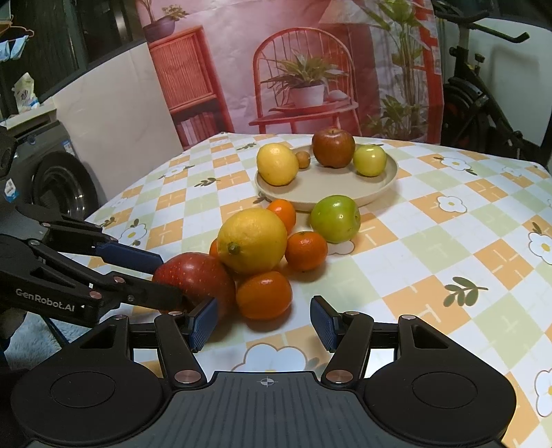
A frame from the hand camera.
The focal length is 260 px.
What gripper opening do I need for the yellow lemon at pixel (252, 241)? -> Approximately 5.3 centimeters
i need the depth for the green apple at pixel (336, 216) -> Approximately 22.0 centimeters
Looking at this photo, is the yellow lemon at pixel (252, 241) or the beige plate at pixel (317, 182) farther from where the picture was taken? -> The beige plate
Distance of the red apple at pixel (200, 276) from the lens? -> Approximately 17.7 centimeters
